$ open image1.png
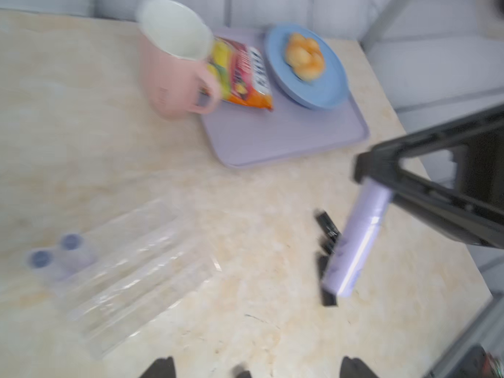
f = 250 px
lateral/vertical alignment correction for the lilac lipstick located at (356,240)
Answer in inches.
right 1.9 inches, up 1.3 inches
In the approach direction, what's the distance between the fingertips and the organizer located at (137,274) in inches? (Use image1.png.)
roughly 6.7 inches
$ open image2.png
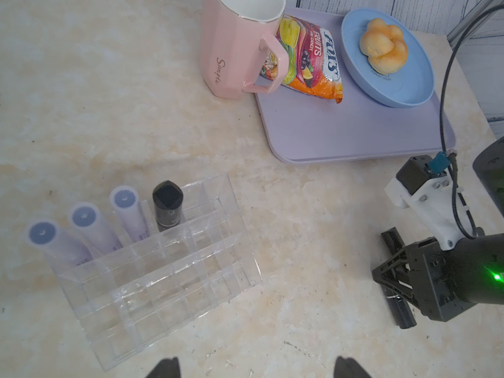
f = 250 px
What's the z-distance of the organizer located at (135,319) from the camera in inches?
roughly 8.9 inches
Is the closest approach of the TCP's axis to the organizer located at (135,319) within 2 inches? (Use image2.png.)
no
